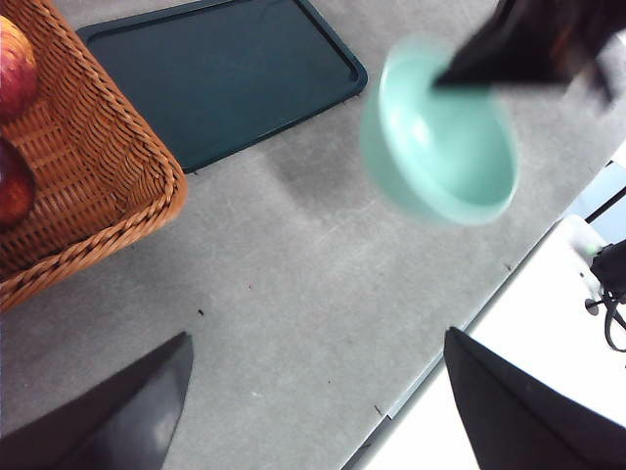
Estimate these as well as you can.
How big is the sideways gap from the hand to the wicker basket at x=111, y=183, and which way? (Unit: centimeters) Left by 15.8 centimeters.
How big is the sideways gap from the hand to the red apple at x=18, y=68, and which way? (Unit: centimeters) Left by 19.9 centimeters.
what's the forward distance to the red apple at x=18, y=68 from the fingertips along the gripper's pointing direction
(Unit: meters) 0.206 meters.
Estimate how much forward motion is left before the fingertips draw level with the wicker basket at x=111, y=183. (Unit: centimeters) 22.4 centimeters.
